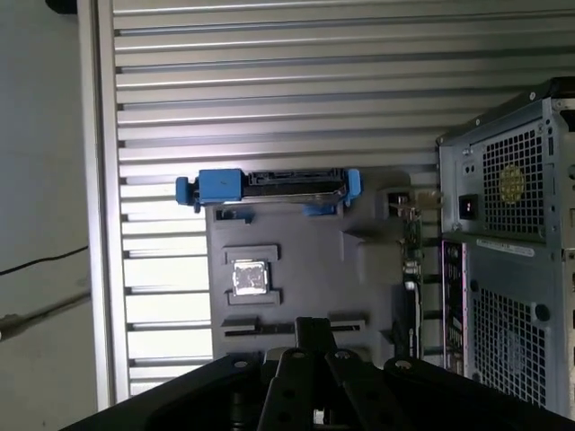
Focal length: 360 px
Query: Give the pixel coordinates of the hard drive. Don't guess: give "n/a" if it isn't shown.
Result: <279, 184>
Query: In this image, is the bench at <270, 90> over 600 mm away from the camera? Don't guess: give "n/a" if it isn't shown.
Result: No
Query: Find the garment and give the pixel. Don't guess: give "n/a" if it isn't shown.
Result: n/a
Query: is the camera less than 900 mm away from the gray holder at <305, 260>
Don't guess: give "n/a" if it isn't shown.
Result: Yes
